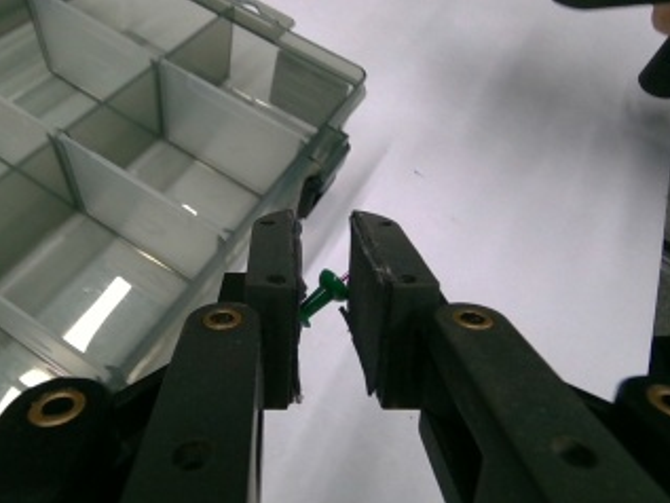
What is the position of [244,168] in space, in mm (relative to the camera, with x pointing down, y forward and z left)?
(-34, 183, 37)

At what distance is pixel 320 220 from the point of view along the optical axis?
0.19 metres

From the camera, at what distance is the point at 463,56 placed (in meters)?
0.29

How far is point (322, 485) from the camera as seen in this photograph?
0.14 meters

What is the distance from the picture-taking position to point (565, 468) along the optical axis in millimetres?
49

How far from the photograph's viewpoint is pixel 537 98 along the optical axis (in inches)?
11.11

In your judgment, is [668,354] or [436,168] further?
[668,354]

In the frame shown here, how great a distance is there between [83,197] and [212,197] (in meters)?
0.05

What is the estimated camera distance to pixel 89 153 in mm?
132

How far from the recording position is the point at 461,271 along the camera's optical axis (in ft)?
0.66

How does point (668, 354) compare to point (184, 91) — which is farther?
point (668, 354)

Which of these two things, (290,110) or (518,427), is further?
(290,110)

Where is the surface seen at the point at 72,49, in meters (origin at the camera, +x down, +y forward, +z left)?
(-0.083, 0.178, 0.108)

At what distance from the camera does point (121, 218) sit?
15.3 centimetres

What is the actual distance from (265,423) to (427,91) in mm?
196

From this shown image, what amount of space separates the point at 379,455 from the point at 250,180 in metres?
0.11

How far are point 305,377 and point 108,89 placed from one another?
0.473 ft
